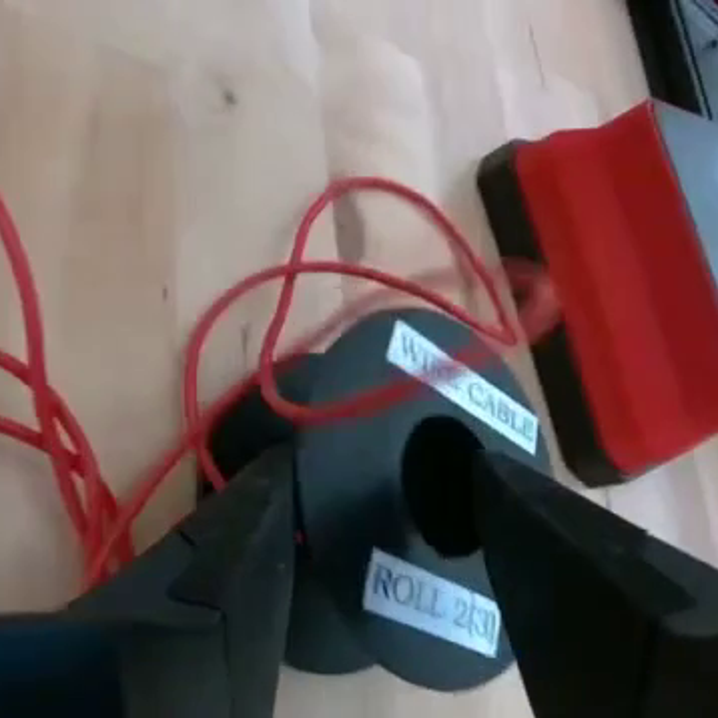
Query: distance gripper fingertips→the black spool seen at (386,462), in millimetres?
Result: It measures 2 mm.
